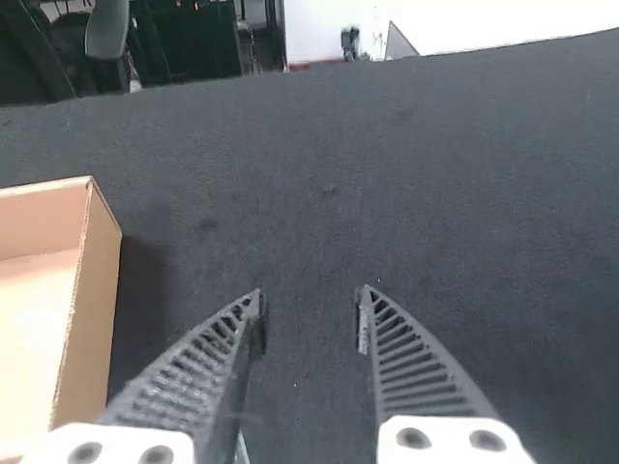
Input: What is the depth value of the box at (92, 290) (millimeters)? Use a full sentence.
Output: The box at (92, 290) has a depth from the camera of 262 mm.
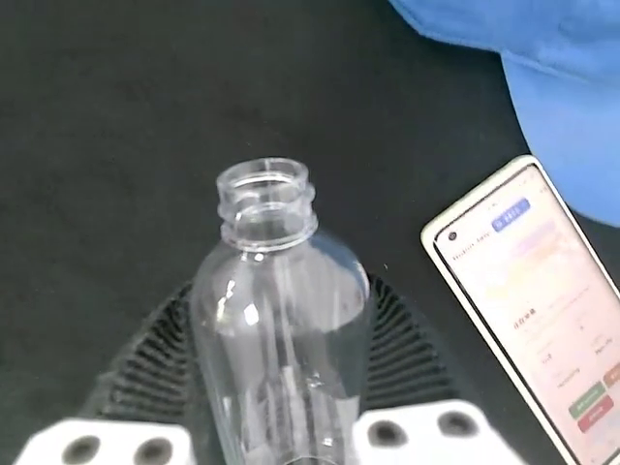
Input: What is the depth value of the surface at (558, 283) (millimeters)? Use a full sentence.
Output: The surface at (558, 283) has a depth from the camera of 221 mm.
